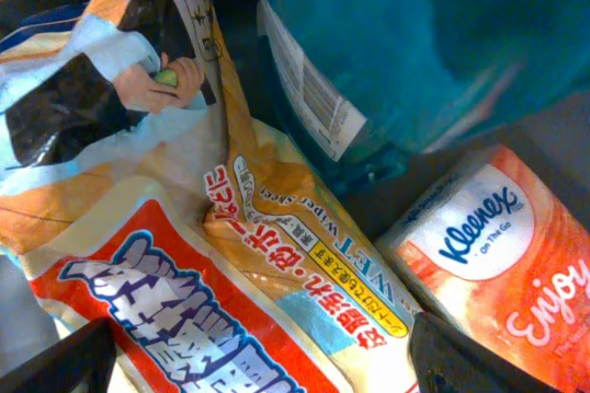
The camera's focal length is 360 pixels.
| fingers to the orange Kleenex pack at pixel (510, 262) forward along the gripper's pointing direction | 13 mm. |
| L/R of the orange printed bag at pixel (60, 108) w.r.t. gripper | Left. |
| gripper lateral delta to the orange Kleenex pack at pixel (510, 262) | 71 mm right. |
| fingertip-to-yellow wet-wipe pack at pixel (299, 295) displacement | 9 mm right / 6 mm up / 4 mm forward. |
